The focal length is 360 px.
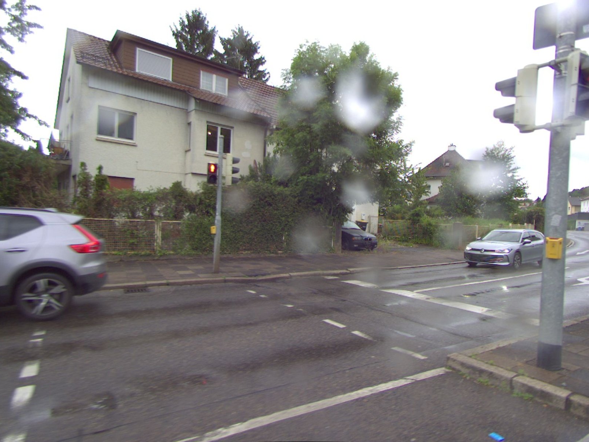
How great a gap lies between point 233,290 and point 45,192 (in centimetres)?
641

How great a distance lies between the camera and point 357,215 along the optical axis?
951 inches

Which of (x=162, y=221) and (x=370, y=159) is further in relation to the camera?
(x=370, y=159)

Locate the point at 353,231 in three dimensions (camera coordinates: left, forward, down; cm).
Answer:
(-273, 1655, 45)

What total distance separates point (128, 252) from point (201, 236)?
6361 mm

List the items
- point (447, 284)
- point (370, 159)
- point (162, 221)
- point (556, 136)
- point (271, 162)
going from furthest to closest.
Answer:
point (271, 162) > point (370, 159) > point (162, 221) > point (447, 284) > point (556, 136)

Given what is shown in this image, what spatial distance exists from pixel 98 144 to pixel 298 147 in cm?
874

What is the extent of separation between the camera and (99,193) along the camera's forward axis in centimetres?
1100

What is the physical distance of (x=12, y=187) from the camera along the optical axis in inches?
412

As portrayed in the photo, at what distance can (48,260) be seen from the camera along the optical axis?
5.52m

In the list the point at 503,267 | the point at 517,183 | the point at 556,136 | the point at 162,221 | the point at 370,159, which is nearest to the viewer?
the point at 556,136

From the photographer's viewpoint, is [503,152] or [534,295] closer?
[534,295]

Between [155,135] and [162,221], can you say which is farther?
[155,135]

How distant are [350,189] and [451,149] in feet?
122

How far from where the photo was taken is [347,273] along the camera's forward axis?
1101 centimetres

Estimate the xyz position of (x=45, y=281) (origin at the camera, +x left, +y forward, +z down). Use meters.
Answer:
(3.73, 5.53, 0.87)

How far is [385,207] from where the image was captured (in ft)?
123

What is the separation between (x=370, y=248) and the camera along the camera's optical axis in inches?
650

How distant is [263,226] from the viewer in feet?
44.7

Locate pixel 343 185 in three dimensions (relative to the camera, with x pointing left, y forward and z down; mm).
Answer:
(-1881, 13952, -1296)

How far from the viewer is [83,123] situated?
15.5 metres

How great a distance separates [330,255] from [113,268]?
9.03m

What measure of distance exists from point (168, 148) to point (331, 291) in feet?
33.3
